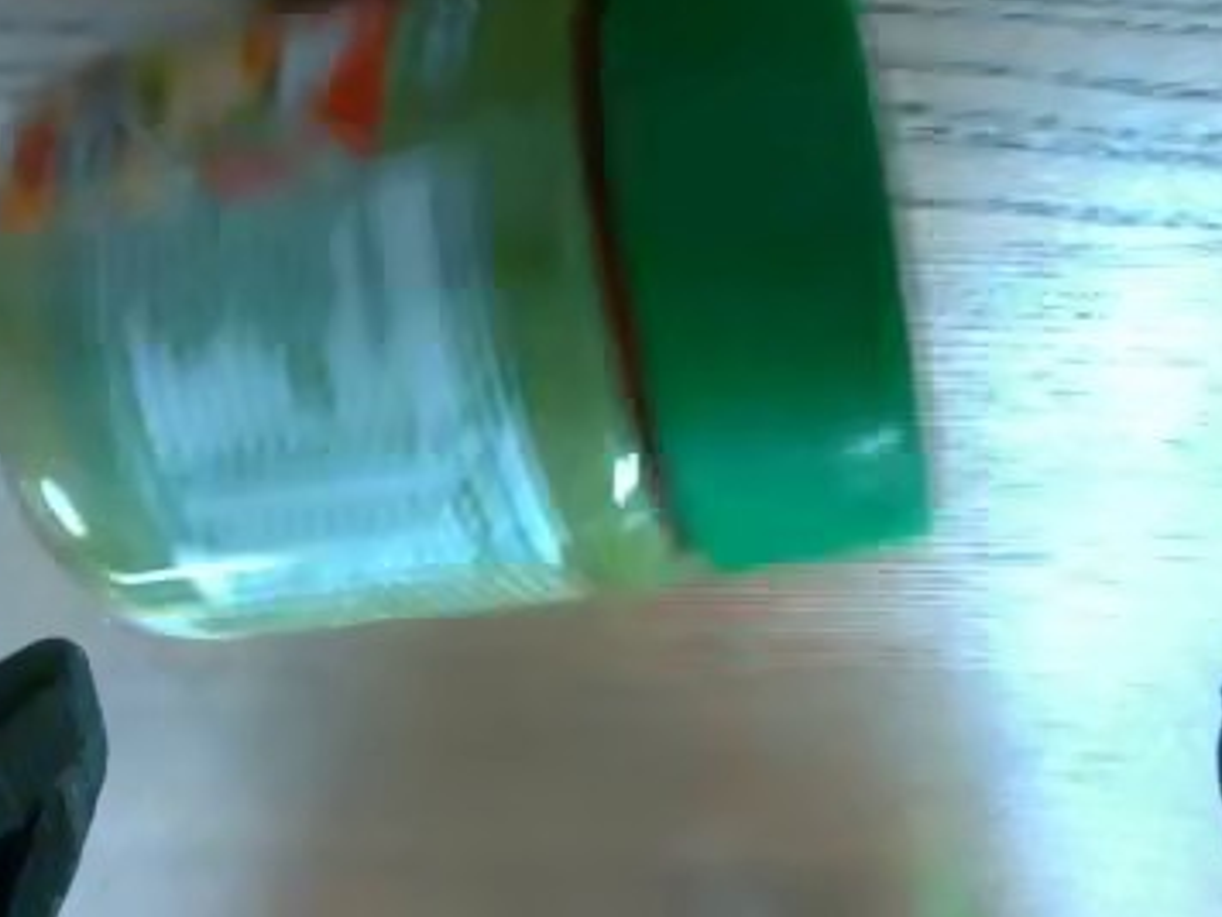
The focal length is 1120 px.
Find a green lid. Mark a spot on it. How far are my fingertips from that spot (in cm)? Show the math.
Where the fingertips would meet: at (646, 709), depth ≈ 9.5 cm
Green lid: at (743, 248), depth ≈ 9.2 cm
Forward = object depth - fingertip depth = 9.2 - 9.5 = -0.3 cm
Right of the fingertips ≈ 0.8 cm
Down from the fingertips ≈ -3.9 cm
Total distance = √(forward² + right² + down²) = √((-0.3)² + 0.8² + (-3.9)²) = 4.0 cm
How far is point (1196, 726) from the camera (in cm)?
22.5
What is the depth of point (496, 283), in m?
0.094
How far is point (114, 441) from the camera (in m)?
0.101
